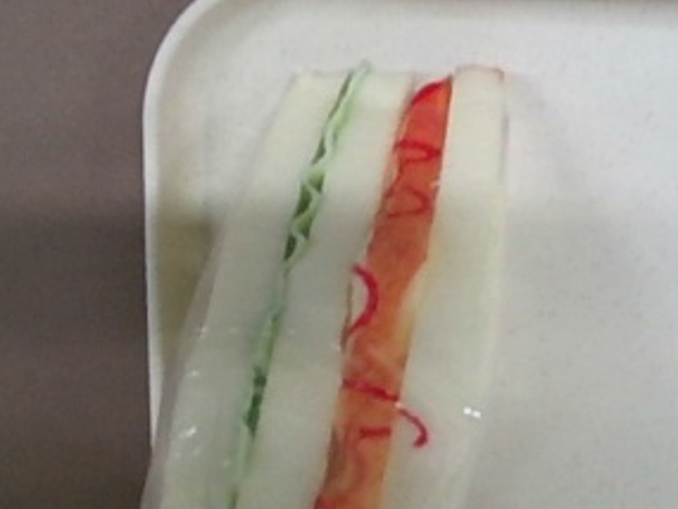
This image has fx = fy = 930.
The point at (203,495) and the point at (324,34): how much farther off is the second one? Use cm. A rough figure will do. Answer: 6 cm.
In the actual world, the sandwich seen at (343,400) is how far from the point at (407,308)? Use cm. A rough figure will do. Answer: 2 cm.
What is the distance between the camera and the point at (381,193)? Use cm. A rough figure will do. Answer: 18 cm.
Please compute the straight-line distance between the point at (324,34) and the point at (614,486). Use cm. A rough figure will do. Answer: 13 cm.
